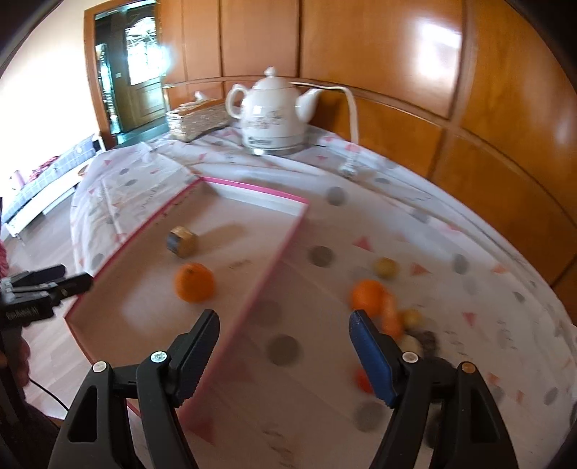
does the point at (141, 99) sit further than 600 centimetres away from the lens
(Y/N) N
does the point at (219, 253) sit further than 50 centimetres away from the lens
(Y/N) N
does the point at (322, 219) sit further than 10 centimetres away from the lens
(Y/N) Y
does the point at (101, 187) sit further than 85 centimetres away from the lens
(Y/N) N
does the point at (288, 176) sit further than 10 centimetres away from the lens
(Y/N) Y
